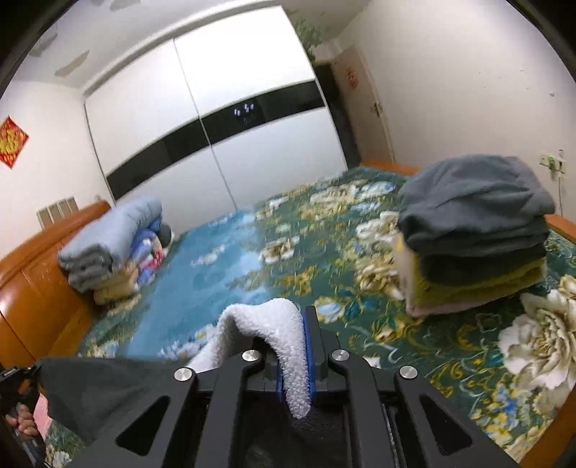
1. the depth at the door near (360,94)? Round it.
2.51 m
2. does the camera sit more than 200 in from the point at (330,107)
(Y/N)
N
